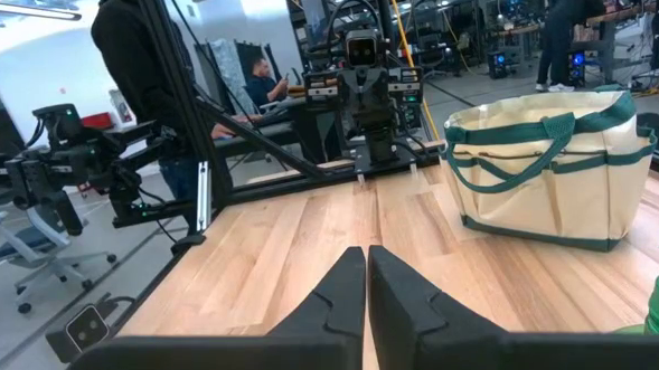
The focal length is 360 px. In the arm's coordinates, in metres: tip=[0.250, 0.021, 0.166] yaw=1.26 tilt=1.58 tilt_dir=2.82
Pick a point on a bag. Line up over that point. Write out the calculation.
Bag: pixel (547, 169)
Where the gripper would land: below the image
Error right in the image ≈ 0.188 m
Error up in the image ≈ 0.243 m
Image right, in the arm's axes = (cos(yaw), sin(yaw)) = (cos(1.26), sin(1.26)) = (0.306, 0.952)
Image up, in the arm's axes = (-sin(yaw), cos(yaw)) = (-0.952, 0.306)
Move = error right * image right + error up * image up = 0.188 * (0.306, 0.952) + 0.243 * (-0.952, 0.306) = (-0.174, 0.253) m
Goal = tip + move = (0.250, 0.021) + (-0.174, 0.253) = (0.076, 0.274) m
Length of the move = sqrt((-0.174)^2 + 0.253^2) = 0.307 m
Already lined up (within 0.02 m)? 0.307 >= 0.02, so no
